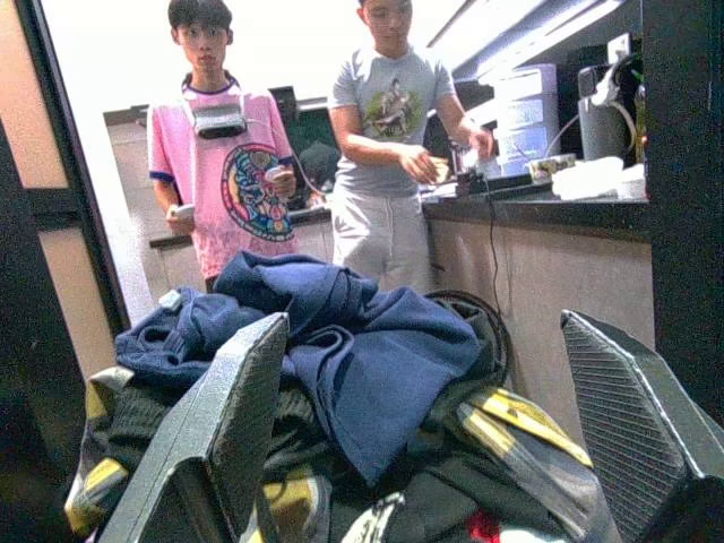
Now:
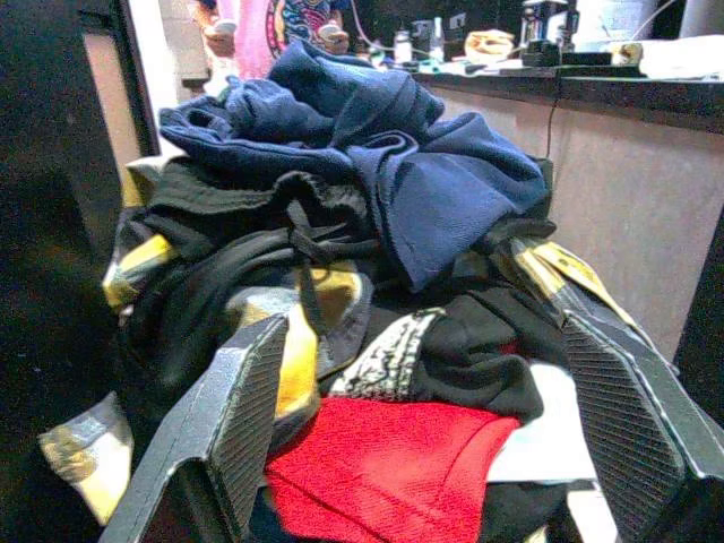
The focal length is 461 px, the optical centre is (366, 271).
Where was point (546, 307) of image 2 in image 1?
[503, 466]
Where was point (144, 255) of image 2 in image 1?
[107, 471]
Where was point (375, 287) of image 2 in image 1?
[332, 487]
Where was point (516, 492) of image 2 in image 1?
out of view
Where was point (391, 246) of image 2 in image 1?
[340, 450]
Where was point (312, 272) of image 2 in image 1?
[268, 490]
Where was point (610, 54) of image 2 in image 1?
[529, 175]
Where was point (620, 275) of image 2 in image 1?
hidden
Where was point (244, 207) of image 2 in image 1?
hidden
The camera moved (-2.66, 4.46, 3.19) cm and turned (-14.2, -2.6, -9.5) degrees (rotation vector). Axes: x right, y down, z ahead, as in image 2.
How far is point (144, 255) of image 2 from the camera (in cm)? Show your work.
Match in image 1: (107, 471)
Lens distortion: small
Corrected for the turn = (107, 471) rotated by (14.2, 2.6, 9.5) degrees = (130, 305)
Disparity in y = 305 - 255 = 50 px
Pixels from centre = 305 - 271 = 34 px
Depth = (focal length * move down - pixels from centre * move ahead) / disparity = (461 * 4.46 - 34 * 3.19) / 50 = (2056.06 - 108.46) / 50 = 1947.6 / 50 = 39.0 cm
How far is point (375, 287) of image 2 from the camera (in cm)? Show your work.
Match in image 1: (332, 487)
Lens distortion: small
Corrected for the turn = (332, 487) rotated by (14.2, 2.6, 9.5) degrees = (331, 354)
Disparity in y = 354 - 287 = 67 px
Pixels from centre = 354 - 271 = 83 px
Depth = (focal length * move down - pixels from centre * move ahead) / disparity = (461 * 4.46 - 83 * 3.19) / 67 = (2056.06 - 264.77) / 67 = 1791.29 / 67 = 26.7 cm
